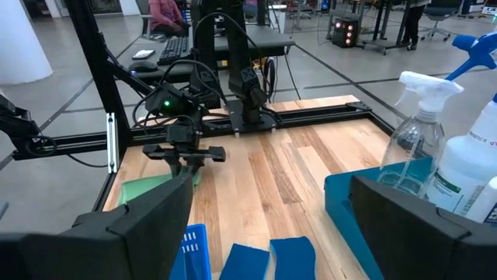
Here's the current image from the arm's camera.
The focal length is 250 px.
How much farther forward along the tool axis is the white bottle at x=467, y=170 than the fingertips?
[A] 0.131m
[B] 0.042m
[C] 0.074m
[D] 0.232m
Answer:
[D]
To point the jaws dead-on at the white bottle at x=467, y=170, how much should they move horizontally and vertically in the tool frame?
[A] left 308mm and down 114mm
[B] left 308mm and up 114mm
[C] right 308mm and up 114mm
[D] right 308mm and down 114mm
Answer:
[D]
